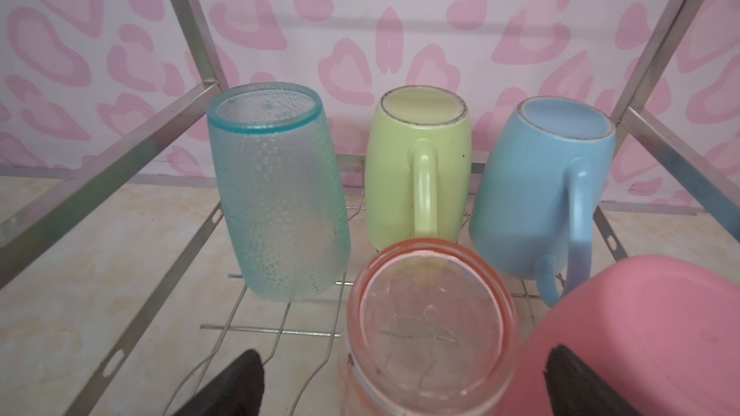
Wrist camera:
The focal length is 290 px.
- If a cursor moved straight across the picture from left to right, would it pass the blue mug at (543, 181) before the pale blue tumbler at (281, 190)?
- no
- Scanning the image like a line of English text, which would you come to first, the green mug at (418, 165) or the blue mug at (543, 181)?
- the green mug
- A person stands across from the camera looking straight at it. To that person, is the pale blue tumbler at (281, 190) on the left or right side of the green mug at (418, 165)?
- right
